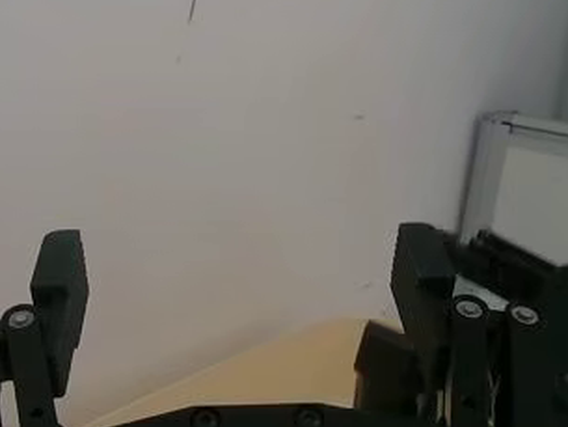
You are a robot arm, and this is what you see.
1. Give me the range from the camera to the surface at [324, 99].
The surface at [324, 99] sits about 54.7 centimeters away.
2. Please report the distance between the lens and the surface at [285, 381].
Approximately 57.4 centimeters.
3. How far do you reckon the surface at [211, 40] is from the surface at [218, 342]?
Estimated: 22.9 centimeters.
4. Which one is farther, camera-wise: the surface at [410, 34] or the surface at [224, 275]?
The surface at [410, 34] is further away.
